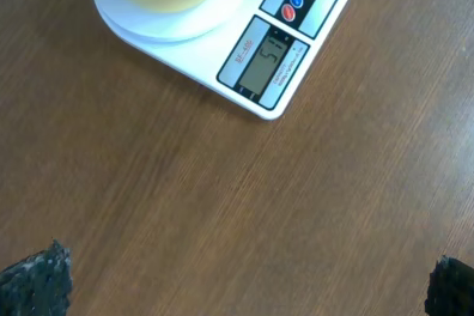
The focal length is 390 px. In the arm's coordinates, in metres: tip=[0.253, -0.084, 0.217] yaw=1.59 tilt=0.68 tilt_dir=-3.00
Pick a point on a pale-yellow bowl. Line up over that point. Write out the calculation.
Pale-yellow bowl: at (174, 1)
Going straight down, the gripper lands at: (279, 240)
Offset right in the image ~ -0.076 m
Offset up in the image ~ 0.173 m
Image right, in the arm's axes = (cos(yaw), sin(yaw)) = (cos(1.59), sin(1.59)) = (-0.019, 1.000)
Image up, in the arm's axes = (-sin(yaw), cos(yaw)) = (-1.000, -0.019)
Move = offset right * image right + offset up * image up = -0.076 * (-0.019, 1.000) + 0.173 * (-1.000, -0.019) = (-0.172, -0.079) m
Goal = tip + move = (0.253, -0.084) + (-0.172, -0.079) = (0.081, -0.163) m
Distance to move = sqrt((-0.172)**2 + (-0.079)**2) = 0.189 m
Lined up before the move (within 0.02 m)? 0.189 >= 0.02, so no
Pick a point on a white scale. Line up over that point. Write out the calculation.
White scale: at (243, 42)
Going straight down, the gripper lands at: (279, 240)
Offset right in the image ~ -0.030 m
Offset up in the image ~ 0.164 m
Image right, in the arm's axes = (cos(yaw), sin(yaw)) = (cos(1.59), sin(1.59)) = (-0.019, 1.000)
Image up, in the arm's axes = (-sin(yaw), cos(yaw)) = (-1.000, -0.019)
Move = offset right * image right + offset up * image up = -0.030 * (-0.019, 1.000) + 0.164 * (-1.000, -0.019) = (-0.163, -0.033) m
Goal = tip + move = (0.253, -0.084) + (-0.163, -0.033) = (0.090, -0.117) m
Distance to move = sqrt((-0.163)**2 + (-0.033)**2) = 0.166 m
Lined up before the move (within 0.02 m)? 0.166 >= 0.02, so no
